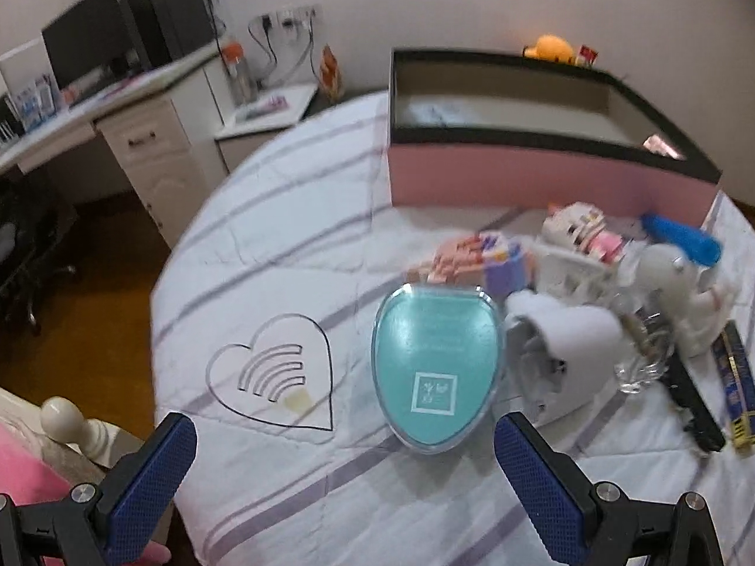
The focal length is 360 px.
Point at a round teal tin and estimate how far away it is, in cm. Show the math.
Location: (436, 347)
Edges: (371, 365), (501, 374)
Size in pixels = √((501 − 371)² + (374 − 365)²) = 130 px
Physical size ≈ 5.0 cm
Distance from the camera = focal length × physical size / size in pixels = 360 × 5.0 / 130 = 13.8 cm
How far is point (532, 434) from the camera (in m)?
0.088
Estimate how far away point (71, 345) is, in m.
1.188
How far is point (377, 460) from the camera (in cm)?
13.8
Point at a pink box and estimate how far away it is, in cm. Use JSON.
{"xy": [482, 128], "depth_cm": 18.5}
